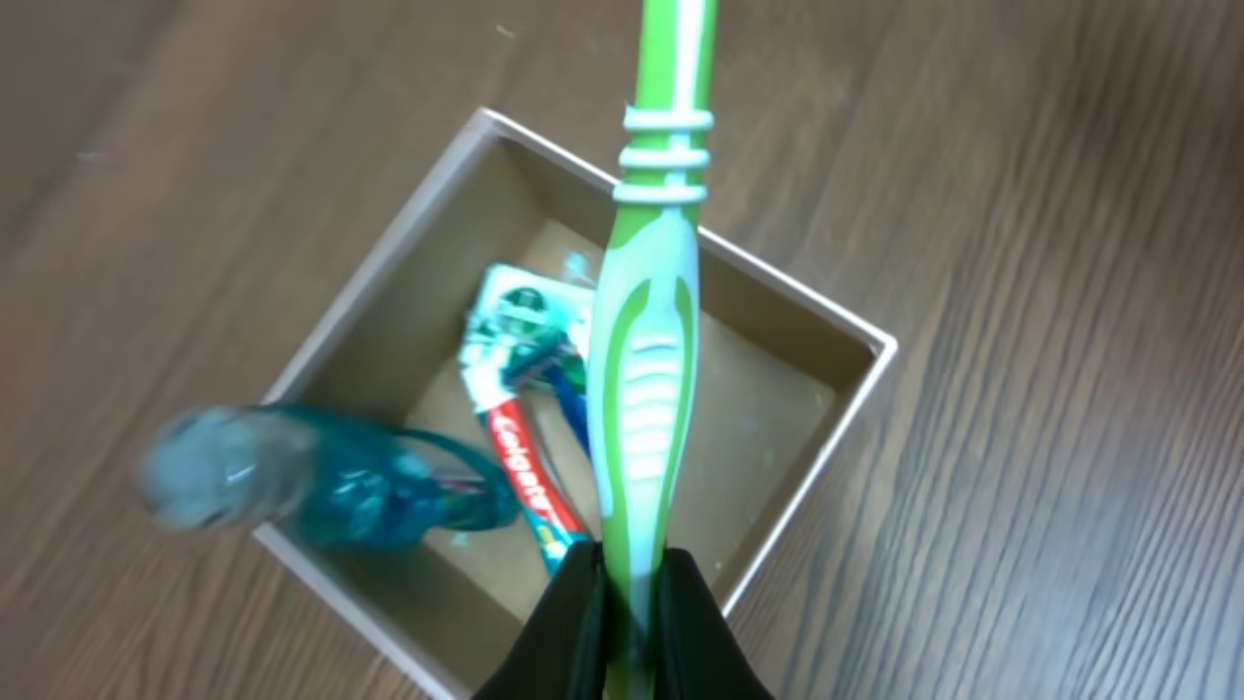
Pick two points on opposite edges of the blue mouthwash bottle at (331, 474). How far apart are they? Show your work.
Physical size ≈ 4.3 cm
Opposite edges: (323, 546), (338, 414)
Apparent size = √((338 − 323)² + (546 − 414)²) = 133 px
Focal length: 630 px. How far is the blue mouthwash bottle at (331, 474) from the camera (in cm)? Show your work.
Distance = focal length × physical size / apparent size = 630 × 4.3 / 133 = 20.4 cm
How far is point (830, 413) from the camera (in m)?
0.304
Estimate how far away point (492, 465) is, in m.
0.313
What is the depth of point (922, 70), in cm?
34.4
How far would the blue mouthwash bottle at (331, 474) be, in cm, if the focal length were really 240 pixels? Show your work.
Distance = focal length × physical size / apparent size = 240 × 4.3 / 133 = 7.8 cm
